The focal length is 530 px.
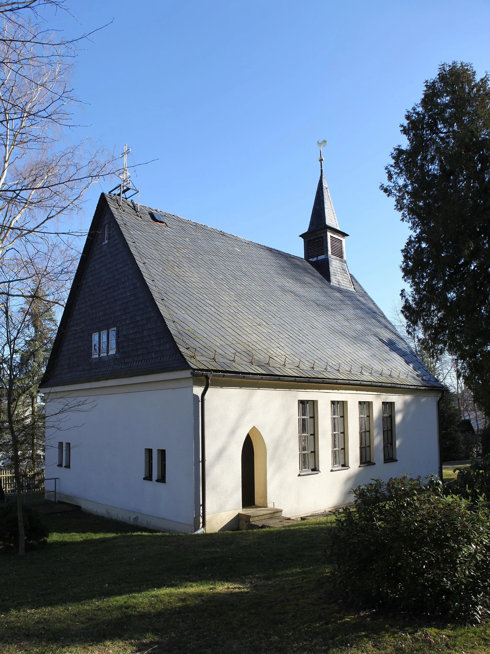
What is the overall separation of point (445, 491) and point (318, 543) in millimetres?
2978

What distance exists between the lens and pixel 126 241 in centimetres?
1594

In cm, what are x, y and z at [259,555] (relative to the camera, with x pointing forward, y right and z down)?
(913, 25, 395)

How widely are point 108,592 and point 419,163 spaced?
11.2 meters

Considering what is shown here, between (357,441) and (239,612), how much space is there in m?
11.5

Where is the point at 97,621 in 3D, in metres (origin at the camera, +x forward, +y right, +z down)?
(6.21, -1.73, 3.47)

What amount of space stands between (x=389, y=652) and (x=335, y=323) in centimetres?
1568

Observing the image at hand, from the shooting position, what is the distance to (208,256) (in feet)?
60.6

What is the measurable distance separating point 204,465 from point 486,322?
279 inches

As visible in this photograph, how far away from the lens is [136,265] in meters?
15.2

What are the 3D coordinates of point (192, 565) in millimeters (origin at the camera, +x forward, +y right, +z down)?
(8719, -876, 3935)

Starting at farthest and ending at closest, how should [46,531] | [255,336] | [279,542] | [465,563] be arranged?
[255,336] > [46,531] > [279,542] > [465,563]

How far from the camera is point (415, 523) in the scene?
5848 millimetres

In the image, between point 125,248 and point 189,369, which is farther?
point 125,248

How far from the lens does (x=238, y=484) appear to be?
1300 cm

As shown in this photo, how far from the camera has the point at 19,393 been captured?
1108 centimetres

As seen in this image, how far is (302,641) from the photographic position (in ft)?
17.6

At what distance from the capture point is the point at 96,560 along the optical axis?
9.91 metres

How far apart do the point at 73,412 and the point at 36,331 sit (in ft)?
23.6

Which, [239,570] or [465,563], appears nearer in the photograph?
[465,563]

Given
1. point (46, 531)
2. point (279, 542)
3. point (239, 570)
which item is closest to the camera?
point (239, 570)

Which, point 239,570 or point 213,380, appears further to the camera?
point 213,380

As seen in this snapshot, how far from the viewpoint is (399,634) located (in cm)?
538
